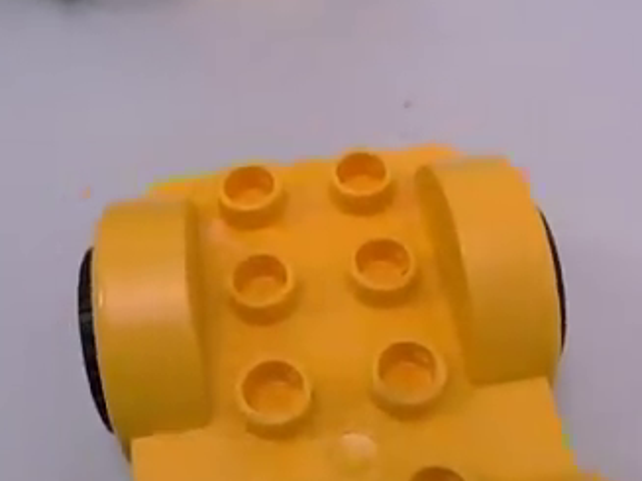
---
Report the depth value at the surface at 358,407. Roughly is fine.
Depth: 88 millimeters.
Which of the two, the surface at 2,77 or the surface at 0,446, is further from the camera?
Probably the surface at 2,77.
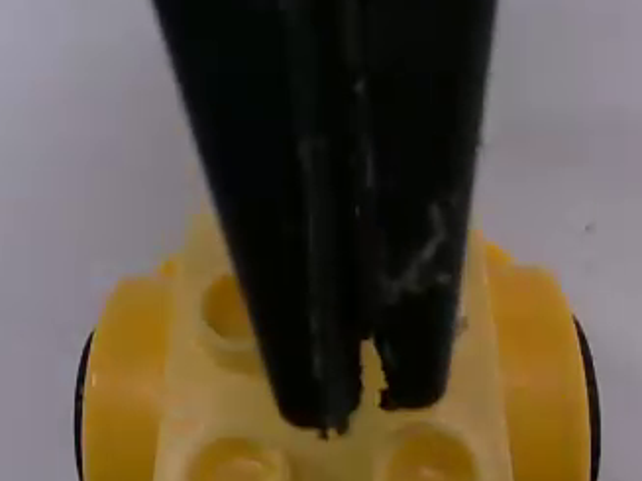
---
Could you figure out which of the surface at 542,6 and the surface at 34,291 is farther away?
The surface at 542,6, it's more distant.
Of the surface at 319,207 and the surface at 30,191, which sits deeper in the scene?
That's the surface at 30,191.
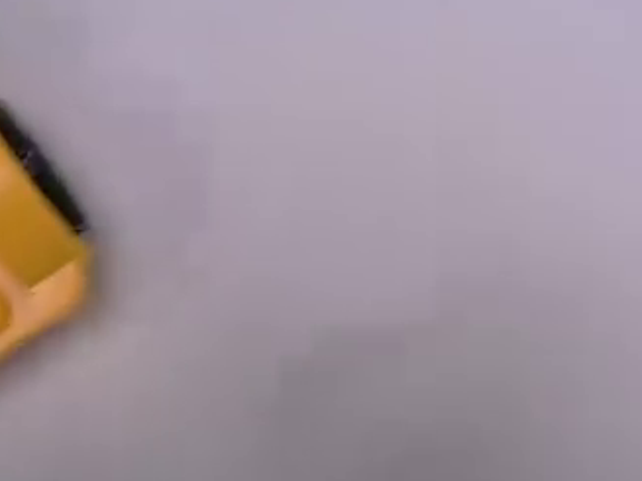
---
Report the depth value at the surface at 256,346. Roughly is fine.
I'd estimate 153 millimeters.
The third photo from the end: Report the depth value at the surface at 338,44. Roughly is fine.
Somewhere near 167 millimeters.
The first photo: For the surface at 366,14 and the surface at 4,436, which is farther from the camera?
The surface at 366,14 is further.
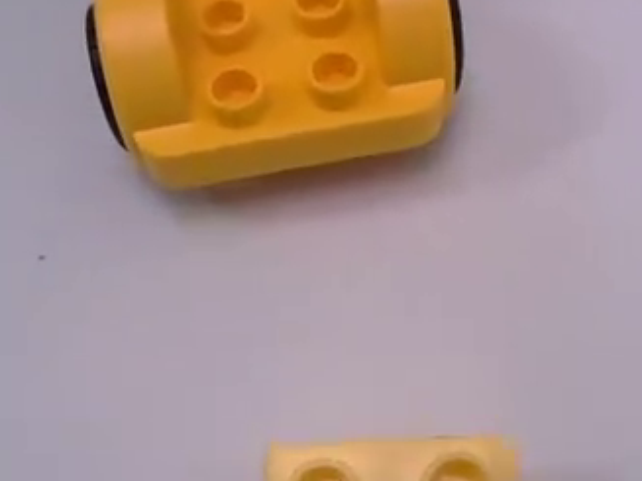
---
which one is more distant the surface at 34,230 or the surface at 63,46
That would be the surface at 63,46.
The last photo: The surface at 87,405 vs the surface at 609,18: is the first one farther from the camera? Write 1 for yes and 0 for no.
0
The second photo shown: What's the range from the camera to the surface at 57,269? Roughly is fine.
135 millimeters.
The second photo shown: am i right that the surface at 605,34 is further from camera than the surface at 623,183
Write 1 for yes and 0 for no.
1
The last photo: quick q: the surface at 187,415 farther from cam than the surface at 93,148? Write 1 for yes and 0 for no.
0
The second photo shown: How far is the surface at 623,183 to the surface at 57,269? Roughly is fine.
It's about 104 millimeters.
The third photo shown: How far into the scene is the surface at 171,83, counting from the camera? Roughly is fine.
Estimated at 158 millimeters.
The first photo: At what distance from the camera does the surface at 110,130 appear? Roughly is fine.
Approximately 153 millimeters.
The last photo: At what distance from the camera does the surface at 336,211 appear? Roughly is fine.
It's roughly 138 millimeters from the lens.
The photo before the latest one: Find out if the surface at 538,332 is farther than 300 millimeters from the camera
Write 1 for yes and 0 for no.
0
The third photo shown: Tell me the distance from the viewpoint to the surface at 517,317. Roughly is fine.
I'd estimate 161 millimeters.
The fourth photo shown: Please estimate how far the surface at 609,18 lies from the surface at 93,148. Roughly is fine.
It comes to 106 millimeters.
